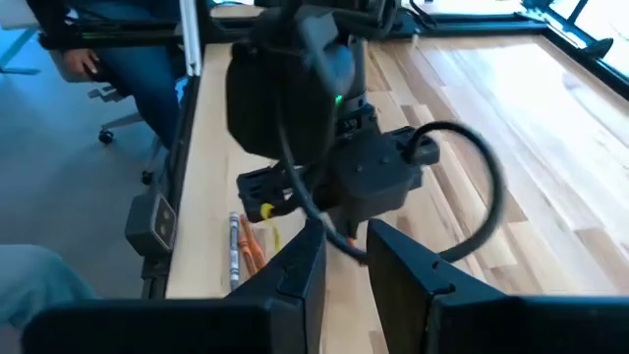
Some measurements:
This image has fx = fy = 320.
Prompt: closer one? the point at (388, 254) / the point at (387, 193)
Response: the point at (388, 254)

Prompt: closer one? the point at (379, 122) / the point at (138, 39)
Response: the point at (379, 122)

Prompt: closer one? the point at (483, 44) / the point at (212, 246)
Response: the point at (212, 246)

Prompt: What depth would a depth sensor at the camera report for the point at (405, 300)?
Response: about 7.2 cm

